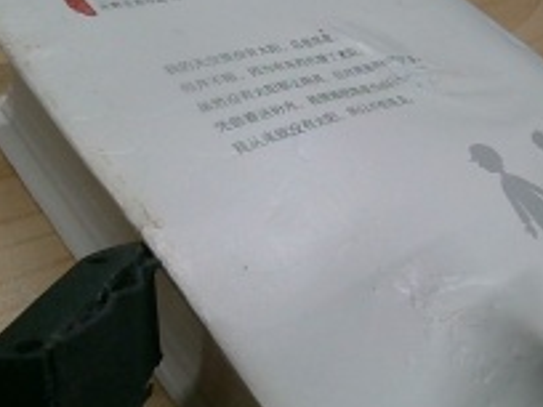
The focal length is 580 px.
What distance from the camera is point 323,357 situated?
0.08 m

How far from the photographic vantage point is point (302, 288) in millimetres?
91

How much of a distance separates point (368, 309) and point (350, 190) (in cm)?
2.6

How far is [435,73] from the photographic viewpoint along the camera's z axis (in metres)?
0.15

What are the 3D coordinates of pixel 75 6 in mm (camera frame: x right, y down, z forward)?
(-41, -41, 128)

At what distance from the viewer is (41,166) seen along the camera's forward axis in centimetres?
13.9

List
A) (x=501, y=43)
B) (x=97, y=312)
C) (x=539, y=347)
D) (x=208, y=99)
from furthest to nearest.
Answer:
(x=501, y=43)
(x=208, y=99)
(x=539, y=347)
(x=97, y=312)

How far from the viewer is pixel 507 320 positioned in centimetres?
9.5

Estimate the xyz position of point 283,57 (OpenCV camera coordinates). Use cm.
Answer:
(0.3, -3.4, 13.7)

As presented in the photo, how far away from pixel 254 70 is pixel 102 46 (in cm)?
3.1

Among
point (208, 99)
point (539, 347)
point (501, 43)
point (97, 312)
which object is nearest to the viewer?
point (97, 312)

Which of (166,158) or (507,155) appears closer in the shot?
(166,158)

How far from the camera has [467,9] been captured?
18.9 cm

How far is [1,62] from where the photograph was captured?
0.17m

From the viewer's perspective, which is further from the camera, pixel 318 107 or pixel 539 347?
pixel 318 107

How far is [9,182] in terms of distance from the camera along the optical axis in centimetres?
14.5

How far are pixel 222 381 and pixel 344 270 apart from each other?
1.07 inches

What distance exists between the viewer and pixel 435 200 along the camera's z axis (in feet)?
0.37

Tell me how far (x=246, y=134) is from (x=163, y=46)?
31 mm

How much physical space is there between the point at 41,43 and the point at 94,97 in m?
0.02

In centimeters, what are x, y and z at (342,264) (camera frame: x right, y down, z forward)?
(1.2, 1.0, 9.6)

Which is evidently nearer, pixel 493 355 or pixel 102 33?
pixel 493 355

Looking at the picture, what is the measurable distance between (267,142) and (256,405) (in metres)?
0.05
